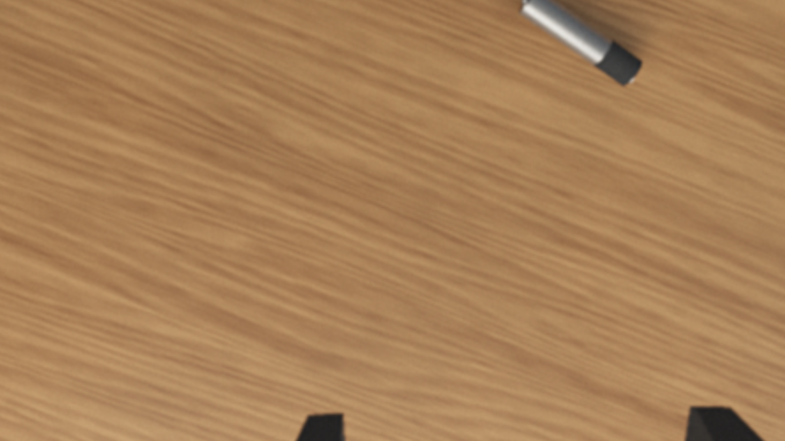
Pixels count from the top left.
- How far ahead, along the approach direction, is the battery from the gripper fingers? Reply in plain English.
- Looking down the gripper's axis, the fingertips are behind the battery by 170 mm.
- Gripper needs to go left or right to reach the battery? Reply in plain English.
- Relative to my fingers, the battery is on my right.
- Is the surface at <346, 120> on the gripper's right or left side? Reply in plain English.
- In this image, the surface at <346, 120> sits on the gripper's left.
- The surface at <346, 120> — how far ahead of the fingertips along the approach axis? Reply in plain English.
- Counting only the direction the gripper points, the surface at <346, 120> is ahead of the jaw tips by 174 mm.
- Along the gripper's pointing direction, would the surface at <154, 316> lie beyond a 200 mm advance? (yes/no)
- no
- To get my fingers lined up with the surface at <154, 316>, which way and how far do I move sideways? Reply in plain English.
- I need to move sideways to line up with the surface at <154, 316>, and the move is 104 mm left.
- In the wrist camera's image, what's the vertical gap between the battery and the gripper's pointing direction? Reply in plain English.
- Viewed through the wrist-mounted camera, the battery is displaced vertically from the gripper's boresight by 16 mm up.
